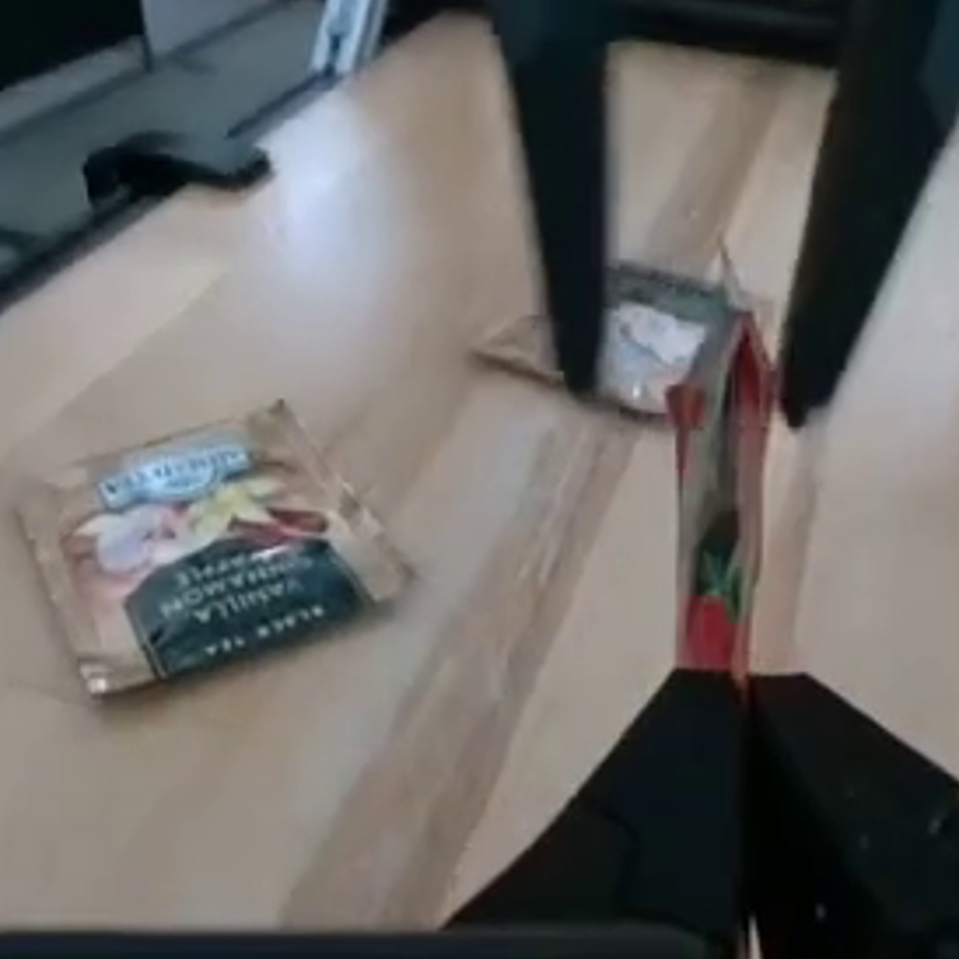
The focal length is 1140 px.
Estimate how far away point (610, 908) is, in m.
0.060
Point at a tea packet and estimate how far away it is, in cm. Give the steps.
Location: (211, 547)
Endpoints: (50, 593), (358, 501)
Apparent size = √((358 - 50)² + (593 - 501)²) = 321 px
Physical size ≈ 6.5 cm
Depth = focal length · physical size / apparent size = 1140 · 6.5 / 321 = 23.1 cm
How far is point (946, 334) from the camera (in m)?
0.348
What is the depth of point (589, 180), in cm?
12.3
